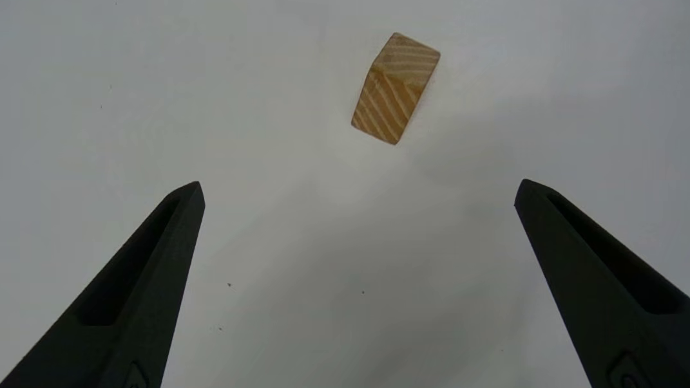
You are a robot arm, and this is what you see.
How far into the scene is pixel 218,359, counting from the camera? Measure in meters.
0.22 m
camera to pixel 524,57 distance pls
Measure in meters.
0.20 m
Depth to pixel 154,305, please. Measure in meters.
0.08 m
